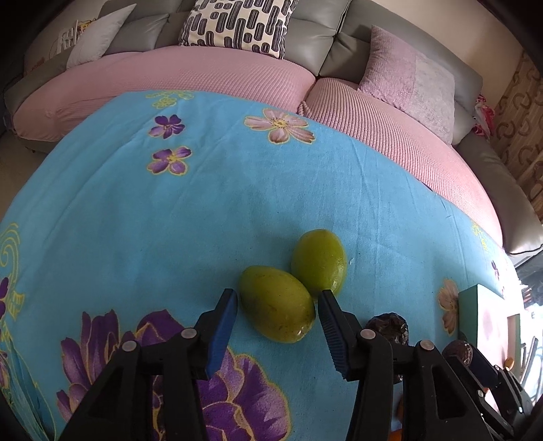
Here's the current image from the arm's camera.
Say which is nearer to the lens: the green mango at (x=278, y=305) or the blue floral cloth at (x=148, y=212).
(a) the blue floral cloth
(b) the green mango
b

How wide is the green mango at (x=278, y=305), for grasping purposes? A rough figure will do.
0.04 meters

